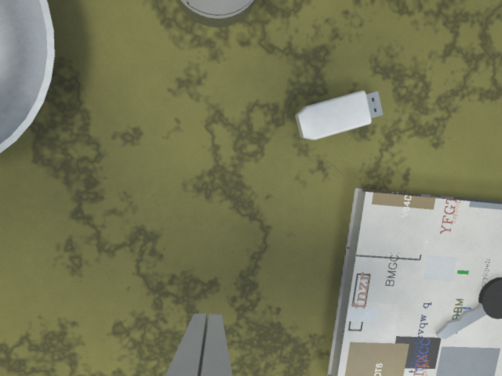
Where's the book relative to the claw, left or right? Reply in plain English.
Easy: right.

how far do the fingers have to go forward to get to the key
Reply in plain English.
3.0 in.

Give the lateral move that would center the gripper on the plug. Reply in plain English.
Estimate: 2.5 in right.

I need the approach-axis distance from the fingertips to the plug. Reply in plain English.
4.4 in ahead.

